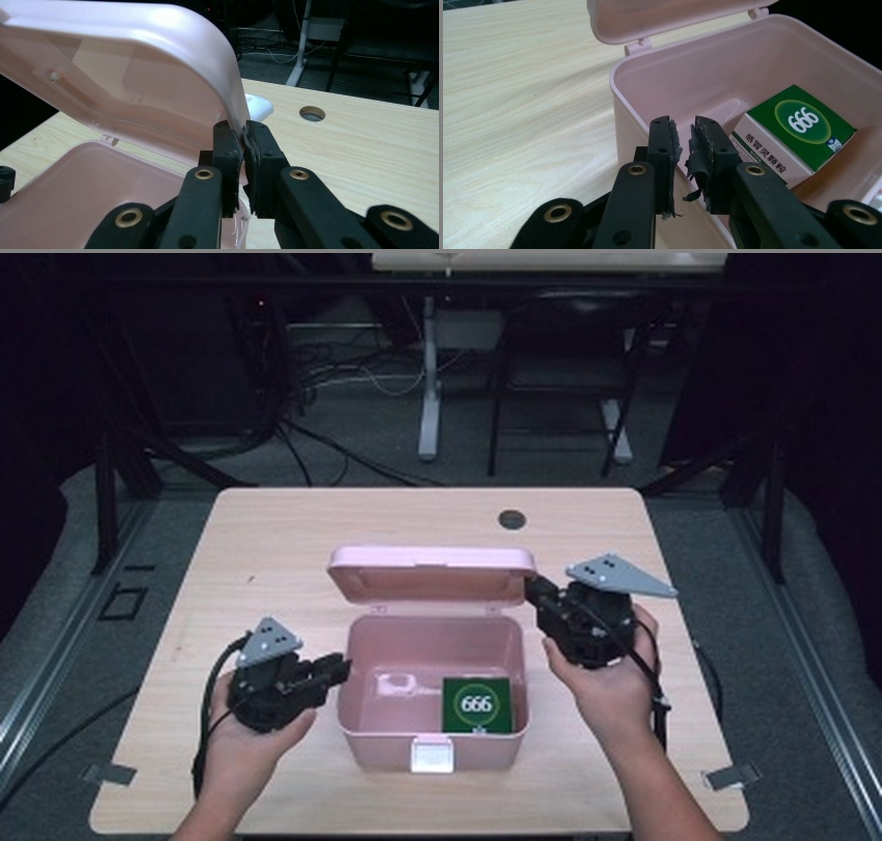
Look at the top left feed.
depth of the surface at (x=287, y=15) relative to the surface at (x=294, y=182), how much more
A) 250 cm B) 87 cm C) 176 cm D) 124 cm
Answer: C) 176 cm
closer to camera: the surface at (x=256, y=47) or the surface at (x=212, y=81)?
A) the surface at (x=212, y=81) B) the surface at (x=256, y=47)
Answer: A) the surface at (x=212, y=81)
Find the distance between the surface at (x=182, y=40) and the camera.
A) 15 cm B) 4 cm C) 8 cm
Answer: C) 8 cm
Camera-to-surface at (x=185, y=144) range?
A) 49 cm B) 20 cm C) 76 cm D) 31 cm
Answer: B) 20 cm
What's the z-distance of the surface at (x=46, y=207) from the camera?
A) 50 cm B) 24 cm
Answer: B) 24 cm
